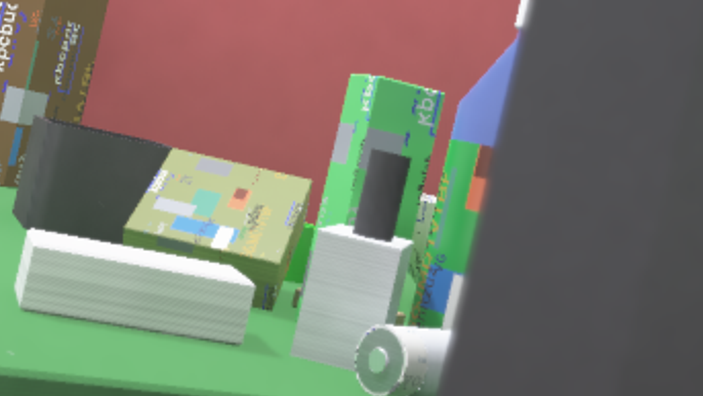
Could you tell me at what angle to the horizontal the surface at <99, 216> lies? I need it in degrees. around 90°
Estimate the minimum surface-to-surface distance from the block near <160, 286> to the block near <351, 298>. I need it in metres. around 0.020 m
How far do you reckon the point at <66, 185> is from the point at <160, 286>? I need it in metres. around 0.253 m
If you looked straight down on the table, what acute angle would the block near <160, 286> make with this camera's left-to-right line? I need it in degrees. around 18°
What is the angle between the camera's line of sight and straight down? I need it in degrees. around 88°
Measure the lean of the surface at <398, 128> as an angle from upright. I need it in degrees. around 0°
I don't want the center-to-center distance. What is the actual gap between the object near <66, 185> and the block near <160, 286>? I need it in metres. around 0.209 m
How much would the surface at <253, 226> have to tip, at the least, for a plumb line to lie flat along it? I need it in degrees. around 59°
